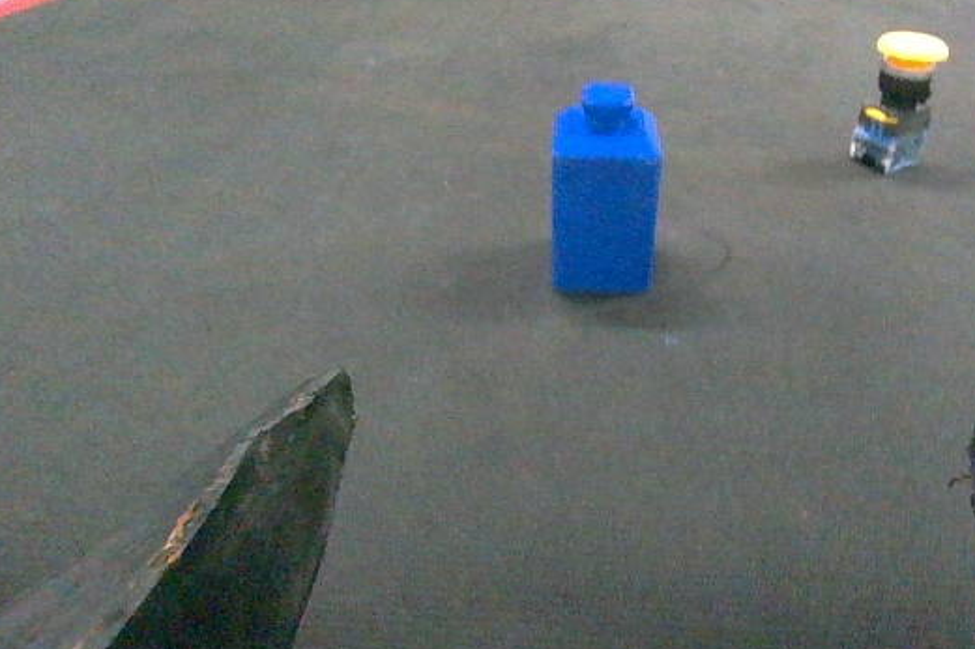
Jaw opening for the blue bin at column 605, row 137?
1.8 inches wide.
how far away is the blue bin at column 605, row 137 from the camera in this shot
Roughly 13.0 inches from the viewpoint.
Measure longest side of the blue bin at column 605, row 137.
3.8 inches, roughly.
